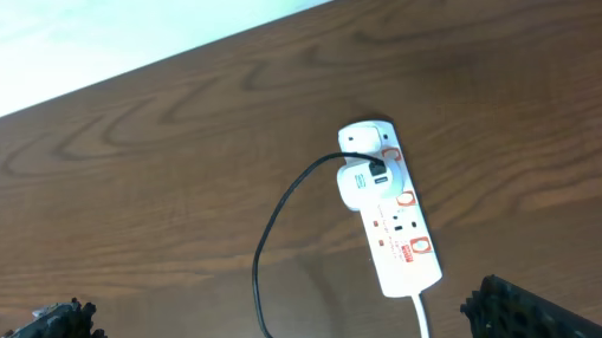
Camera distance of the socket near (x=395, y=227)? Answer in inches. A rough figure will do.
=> The depth is 17 in.
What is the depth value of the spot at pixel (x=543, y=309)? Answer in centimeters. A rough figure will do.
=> The camera is 7 cm from the spot at pixel (x=543, y=309).
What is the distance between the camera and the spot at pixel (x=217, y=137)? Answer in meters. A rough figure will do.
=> 0.55 m, roughly.
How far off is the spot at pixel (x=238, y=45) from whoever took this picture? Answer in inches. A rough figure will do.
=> That's 23 in.
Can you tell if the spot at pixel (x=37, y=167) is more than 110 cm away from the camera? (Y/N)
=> N
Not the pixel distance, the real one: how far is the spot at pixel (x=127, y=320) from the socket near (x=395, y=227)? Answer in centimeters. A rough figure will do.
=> approx 37 cm
